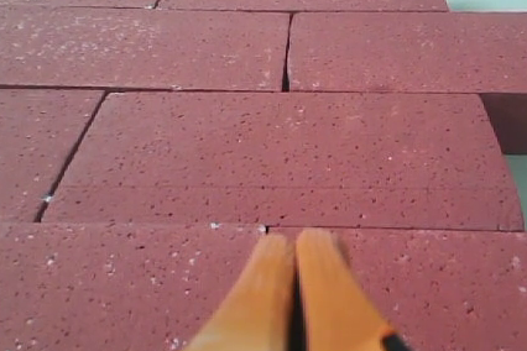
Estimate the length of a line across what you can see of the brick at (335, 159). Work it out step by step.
Real size ≈ 23.4 cm
Opposite edges: (77, 155), (505, 163)
Size in the image = sqrt((505 - 77)^2 + (163 - 155)^2) = 428 px
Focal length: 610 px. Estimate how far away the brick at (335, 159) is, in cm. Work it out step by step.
Distance from the camera = focal length * real size / size in the image = 610 * 23.4 / 428 = 33.4 cm
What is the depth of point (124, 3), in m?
0.50
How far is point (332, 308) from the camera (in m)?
0.09
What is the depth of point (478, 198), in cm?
30.7
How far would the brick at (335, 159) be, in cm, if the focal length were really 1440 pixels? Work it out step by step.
Distance from the camera = focal length * real size / size in the image = 1440 * 23.4 / 428 = 78.7 cm
